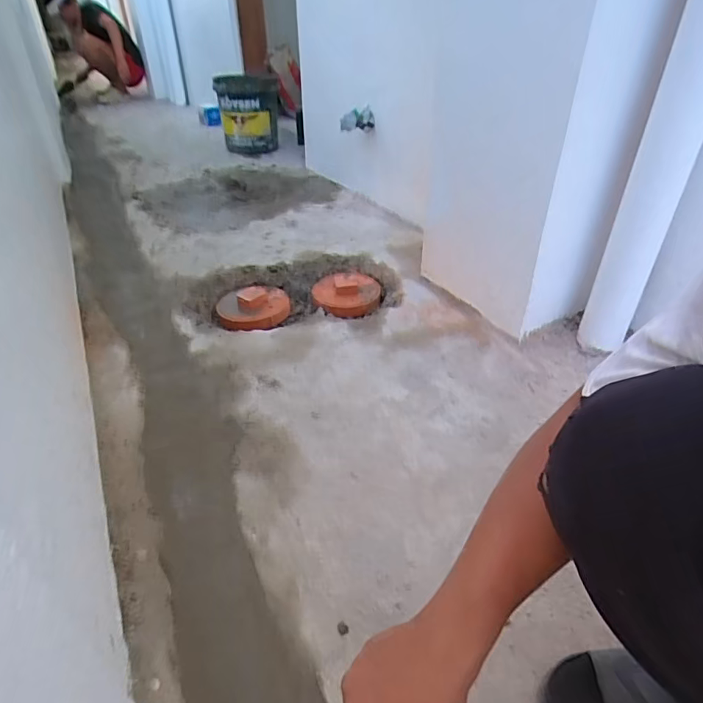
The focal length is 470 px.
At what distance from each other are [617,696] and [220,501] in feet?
1.655

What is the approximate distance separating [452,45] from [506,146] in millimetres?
499

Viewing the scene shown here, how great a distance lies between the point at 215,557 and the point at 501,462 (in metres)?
0.418

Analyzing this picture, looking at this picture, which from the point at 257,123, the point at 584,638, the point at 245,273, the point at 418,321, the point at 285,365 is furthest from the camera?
the point at 257,123

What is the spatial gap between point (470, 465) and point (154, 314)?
738mm

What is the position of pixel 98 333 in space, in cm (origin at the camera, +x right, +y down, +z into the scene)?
(-53.4, -3.8, 100.3)

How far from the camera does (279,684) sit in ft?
1.602

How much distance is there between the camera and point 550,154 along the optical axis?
138.3 centimetres

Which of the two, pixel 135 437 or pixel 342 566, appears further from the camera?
pixel 135 437

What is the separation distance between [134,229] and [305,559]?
1.226 meters

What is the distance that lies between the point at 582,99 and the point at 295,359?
0.664 meters

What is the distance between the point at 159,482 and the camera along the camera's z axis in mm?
698

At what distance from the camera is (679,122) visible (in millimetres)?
738

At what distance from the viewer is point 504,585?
1.208 feet

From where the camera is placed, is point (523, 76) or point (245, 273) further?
point (245, 273)

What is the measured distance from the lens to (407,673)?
1.146 ft

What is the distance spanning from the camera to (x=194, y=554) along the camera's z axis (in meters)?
0.614

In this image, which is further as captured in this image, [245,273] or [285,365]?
[245,273]

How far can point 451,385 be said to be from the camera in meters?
0.848

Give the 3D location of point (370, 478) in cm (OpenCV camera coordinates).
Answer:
(2.7, 18.4, 69.0)

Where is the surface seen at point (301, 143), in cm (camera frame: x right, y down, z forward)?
(-20.1, -84.6, 192.5)

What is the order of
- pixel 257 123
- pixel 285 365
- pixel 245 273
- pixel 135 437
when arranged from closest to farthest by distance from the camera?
pixel 135 437, pixel 285 365, pixel 245 273, pixel 257 123

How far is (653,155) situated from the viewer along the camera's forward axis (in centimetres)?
76.5
